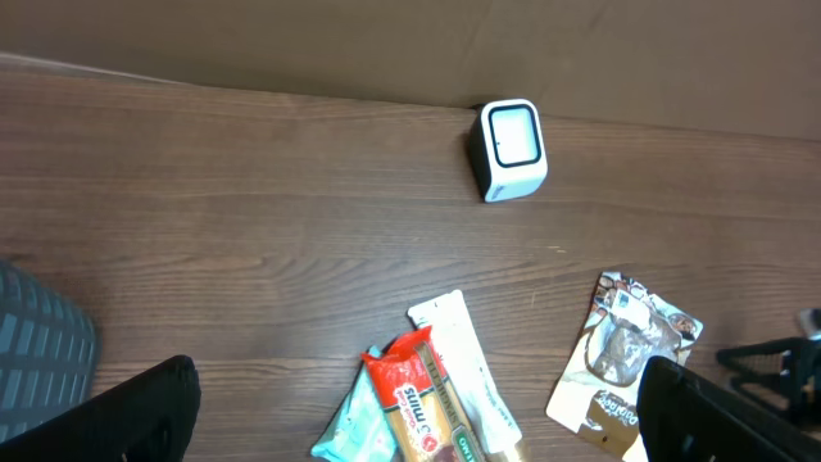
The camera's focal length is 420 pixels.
### Does the end effector need a leftward or rightward shift to align with the grey ribbed bin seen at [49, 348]?
Left, I think.

### Does the end effector need a leftward or rightward shift to align with the orange-ended snack packet?
Right, I think.

### find the forward offset of the grey ribbed bin from the fingertips along the tool axis
Give it in centimetres.
It's 20.4 cm.

